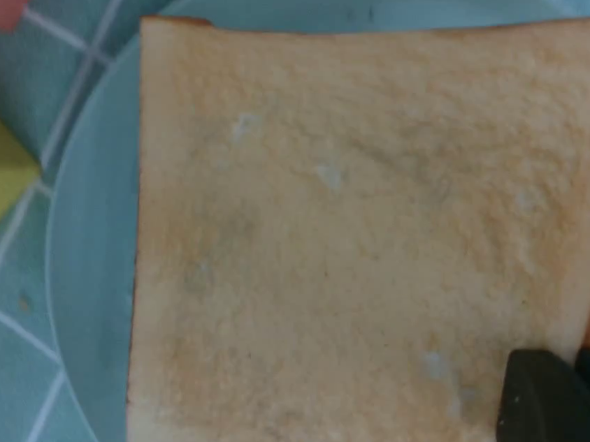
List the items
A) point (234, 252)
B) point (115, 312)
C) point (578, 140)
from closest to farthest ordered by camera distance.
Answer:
point (578, 140)
point (234, 252)
point (115, 312)

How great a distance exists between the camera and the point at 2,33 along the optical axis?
0.223 metres

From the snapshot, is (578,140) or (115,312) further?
(115,312)

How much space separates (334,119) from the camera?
115mm

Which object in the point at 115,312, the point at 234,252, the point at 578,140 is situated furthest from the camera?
the point at 115,312

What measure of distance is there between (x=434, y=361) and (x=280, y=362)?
30mm

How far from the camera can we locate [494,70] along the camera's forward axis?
0.343 feet

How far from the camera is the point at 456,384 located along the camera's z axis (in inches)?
4.36

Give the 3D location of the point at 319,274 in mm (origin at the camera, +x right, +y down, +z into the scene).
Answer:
(5, 10, 118)

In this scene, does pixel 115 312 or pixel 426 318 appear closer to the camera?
pixel 426 318

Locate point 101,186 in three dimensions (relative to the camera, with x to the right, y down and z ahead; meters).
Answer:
(-0.063, -0.011, 0.206)

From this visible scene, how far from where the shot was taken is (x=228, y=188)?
0.123 meters

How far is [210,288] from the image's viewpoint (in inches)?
4.95

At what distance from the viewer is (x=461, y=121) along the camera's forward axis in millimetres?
107

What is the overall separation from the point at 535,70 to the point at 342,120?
3.3 centimetres

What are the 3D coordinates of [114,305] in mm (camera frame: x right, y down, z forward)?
(-60, 28, 213)

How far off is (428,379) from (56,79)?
0.554ft

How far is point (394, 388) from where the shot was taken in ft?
0.376

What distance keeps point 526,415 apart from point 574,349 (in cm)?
1.4

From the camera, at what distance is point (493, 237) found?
0.106m

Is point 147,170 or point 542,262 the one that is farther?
point 147,170

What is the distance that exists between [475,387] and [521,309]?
0.016 m

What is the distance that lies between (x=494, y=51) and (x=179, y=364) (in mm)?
84
